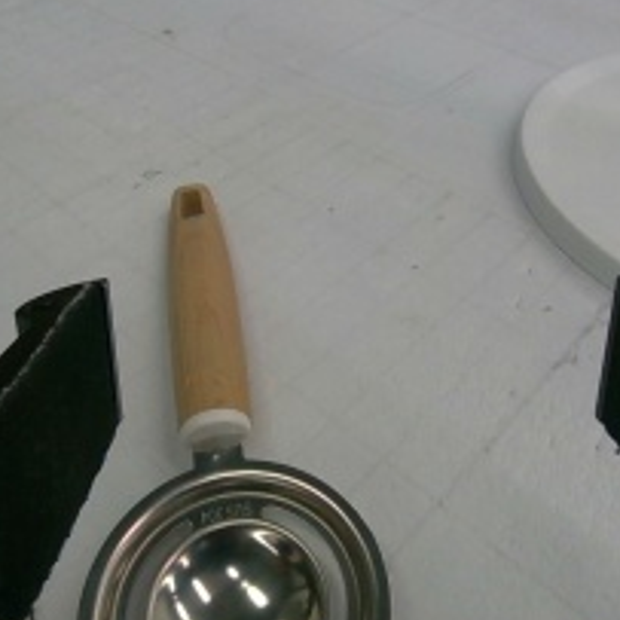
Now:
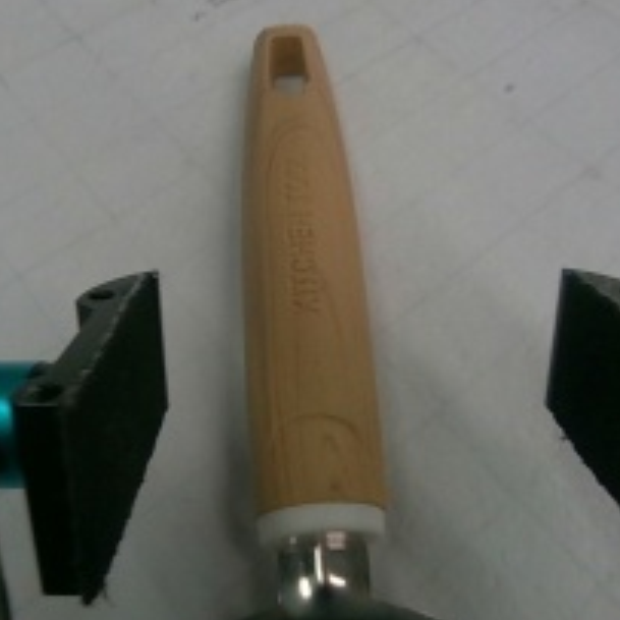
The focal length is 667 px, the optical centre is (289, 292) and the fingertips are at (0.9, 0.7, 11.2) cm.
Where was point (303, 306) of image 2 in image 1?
[201, 323]
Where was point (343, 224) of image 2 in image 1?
[225, 284]
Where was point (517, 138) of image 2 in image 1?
[336, 236]
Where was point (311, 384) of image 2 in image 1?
[206, 358]
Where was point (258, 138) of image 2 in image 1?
[174, 247]
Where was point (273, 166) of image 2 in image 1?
[183, 259]
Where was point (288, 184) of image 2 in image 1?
[191, 265]
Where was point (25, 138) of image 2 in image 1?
[31, 264]
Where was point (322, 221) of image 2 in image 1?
[211, 282]
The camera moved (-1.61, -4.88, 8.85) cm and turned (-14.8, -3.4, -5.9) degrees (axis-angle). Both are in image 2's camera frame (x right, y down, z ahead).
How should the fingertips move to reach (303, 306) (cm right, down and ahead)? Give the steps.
Match in image 1: (201, 323)
Lens distortion: small
Without the rotation = (201, 323) rotated by (14.8, 3.4, 5.9) degrees = (246, 142)
Parallax in y = 142 - 306 = -164 px
Pixels from centre = 142 - 292 = -150 px
Depth = (focal length · move down - pixels from centre · move ahead) / parallax = (667 · (-4.88) - (-150) · 8.85) / (-164) = (-3254.96 - (-1327.5)) / (-164) = -1927.46 / (-164) = 11.8 cm
Right of the camera = (x - centre x) · depth / focal length = (303 - 289) · 11.8 / 667 = 0.2 cm
Down from the camera = (y - centre y) · depth / focal length = (306 - 292) · 11.8 / 667 = 0.2 cm
Offset = (right, down, depth) - fingertips = (0.2, 0.2, 11.8) - (0.9, 0.7, 11.2) = (-0.7, -0.5, 0.6) cm
Would closing now pinch that exact spot? maybe
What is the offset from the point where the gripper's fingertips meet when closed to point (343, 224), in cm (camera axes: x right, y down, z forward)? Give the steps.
Match in image 1: (225, 284)
Lens distortion: small
Without the rotation = (225, 284) rotated by (14.8, 3.4, 5.9) degrees = (274, 103)
Parallax in y = 103 - 224 = -121 px
Pixels from centre = 103 - 292 = -189 px
Depth = (focal length · move down - pixels from centre · move ahead) / parallax = (667 · (-4.88) - (-189) · 8.85) / (-121) = (-3254.96 - (-1672.65)) / (-121) = -1582.31 / (-121) = 13.1 cm
Right of the camera = (x - centre x) · depth / focal length = (343 - 289) · 13.1 / 667 = 1.1 cm
Down from the camera = (y - centre y) · depth / focal length = (224 - 292) · 13.1 / 667 = -1.3 cm
Offset = (right, down, depth) - fingertips = (1.1, -1.3, 13.1) - (0.9, 0.7, 11.2) = (0.2, -2.0, 1.9) cm
Would closing now pinch that exact spot? no
